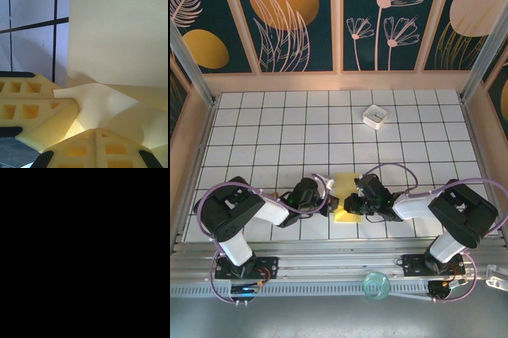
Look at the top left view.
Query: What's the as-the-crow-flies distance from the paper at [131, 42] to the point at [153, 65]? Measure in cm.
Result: about 2 cm
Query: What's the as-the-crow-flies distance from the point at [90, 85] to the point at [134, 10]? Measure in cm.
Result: about 5 cm
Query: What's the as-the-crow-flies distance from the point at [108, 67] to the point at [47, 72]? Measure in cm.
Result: about 7 cm
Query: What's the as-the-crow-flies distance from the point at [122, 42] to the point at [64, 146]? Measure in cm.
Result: about 6 cm
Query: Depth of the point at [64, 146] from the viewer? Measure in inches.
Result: about 3 in
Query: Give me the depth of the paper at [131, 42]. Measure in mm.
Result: about 73 mm
